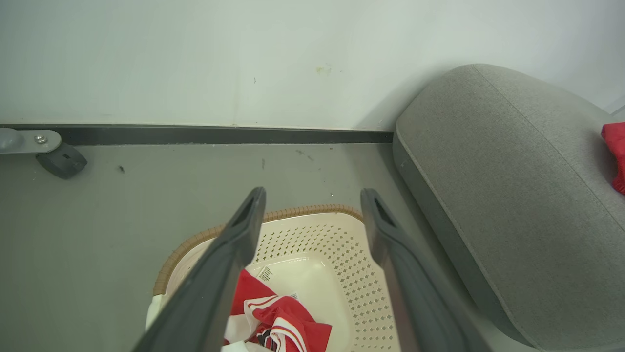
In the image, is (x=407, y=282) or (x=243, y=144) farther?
(x=243, y=144)

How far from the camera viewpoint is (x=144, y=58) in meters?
0.336

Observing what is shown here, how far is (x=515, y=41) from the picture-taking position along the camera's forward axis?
0.530 metres

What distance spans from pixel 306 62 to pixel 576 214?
505 mm

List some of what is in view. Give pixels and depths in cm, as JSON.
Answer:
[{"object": "plain white wall", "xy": [204, 54], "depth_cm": 36.0}, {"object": "black skirting strip", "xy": [195, 134], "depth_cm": 48.3}]

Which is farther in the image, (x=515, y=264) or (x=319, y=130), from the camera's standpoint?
(x=319, y=130)

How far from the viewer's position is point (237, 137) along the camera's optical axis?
0.526 m

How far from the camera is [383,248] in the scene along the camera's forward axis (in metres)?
0.087

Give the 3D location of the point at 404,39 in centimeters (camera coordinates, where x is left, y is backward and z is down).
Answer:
(-17.4, -45.0, -28.7)

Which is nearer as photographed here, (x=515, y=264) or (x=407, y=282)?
(x=407, y=282)

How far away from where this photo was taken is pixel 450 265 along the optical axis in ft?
1.892

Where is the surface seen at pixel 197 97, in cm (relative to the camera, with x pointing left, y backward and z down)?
(20.9, -41.9, -16.2)

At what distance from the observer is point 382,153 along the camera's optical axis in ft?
2.334

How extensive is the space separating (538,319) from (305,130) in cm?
58.1

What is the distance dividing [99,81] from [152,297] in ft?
1.100

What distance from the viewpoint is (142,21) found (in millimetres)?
297

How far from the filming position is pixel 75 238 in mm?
344

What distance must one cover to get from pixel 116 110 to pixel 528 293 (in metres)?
0.771
